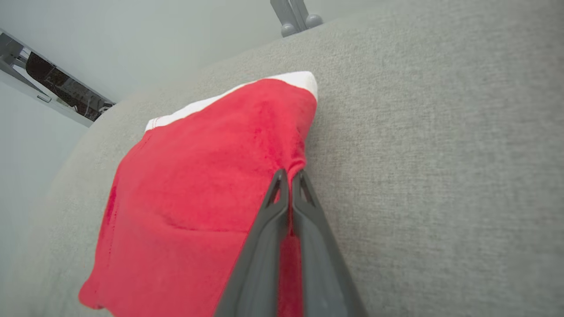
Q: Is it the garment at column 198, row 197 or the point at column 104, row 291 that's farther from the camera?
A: The point at column 104, row 291 is further away.
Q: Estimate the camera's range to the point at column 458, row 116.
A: 4.8 in from the camera.
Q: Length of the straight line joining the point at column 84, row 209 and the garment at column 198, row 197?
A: Around 10.3 in, point to point.
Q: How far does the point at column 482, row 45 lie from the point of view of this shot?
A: Roughly 5.4 in.
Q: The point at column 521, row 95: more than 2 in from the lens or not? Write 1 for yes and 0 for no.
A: 1
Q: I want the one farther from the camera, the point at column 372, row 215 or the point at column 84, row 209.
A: The point at column 84, row 209, by depth.
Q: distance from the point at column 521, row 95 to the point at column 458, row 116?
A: Looks like 1.3 in.
